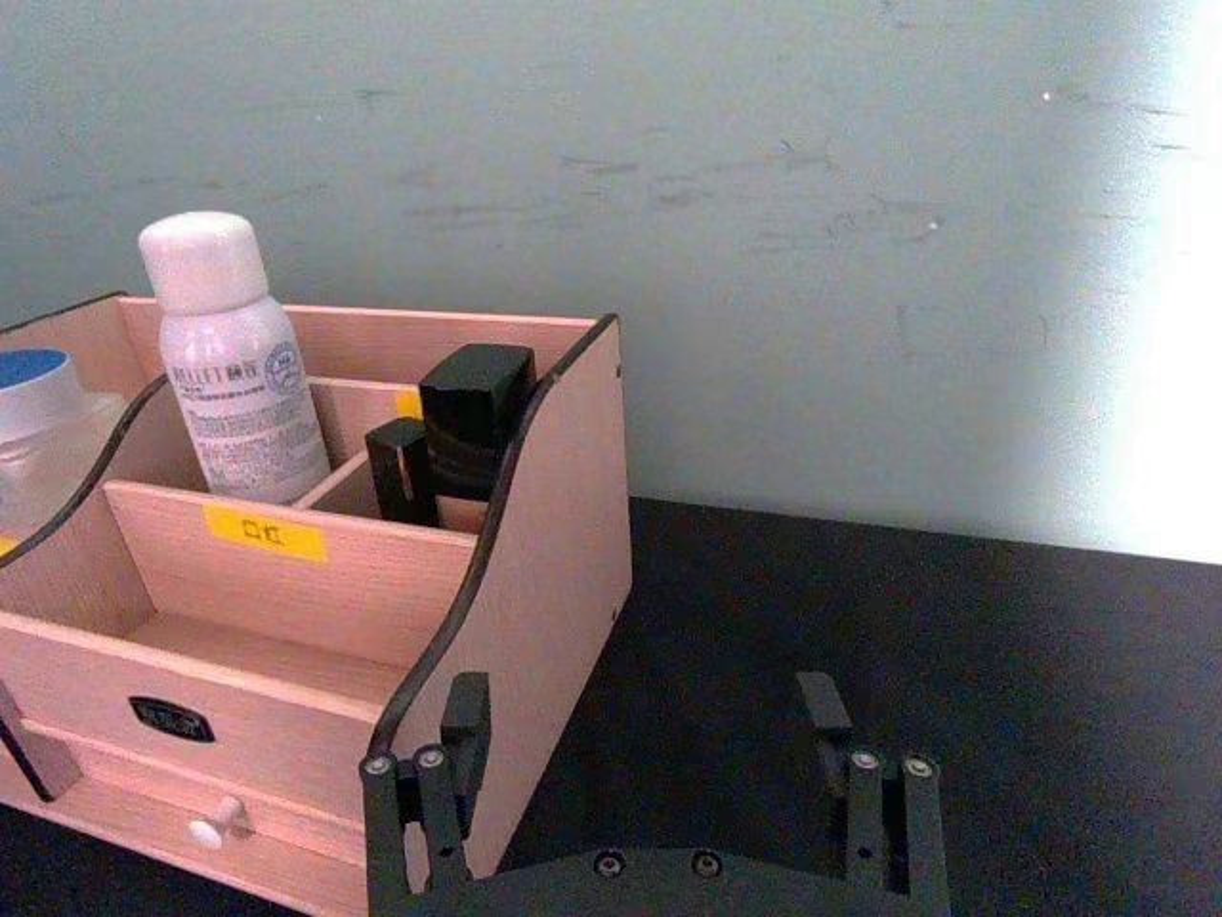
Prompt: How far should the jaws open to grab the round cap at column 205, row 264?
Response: Approximately 1.4 inches.

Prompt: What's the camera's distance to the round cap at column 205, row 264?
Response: Approximately 9.5 inches.

